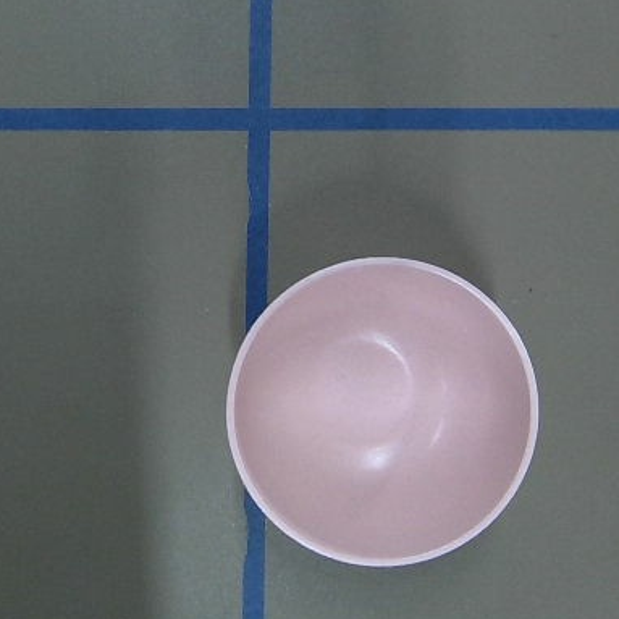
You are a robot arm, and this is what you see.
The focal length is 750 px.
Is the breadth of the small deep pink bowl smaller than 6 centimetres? Nope.
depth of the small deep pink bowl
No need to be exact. 35 centimetres.
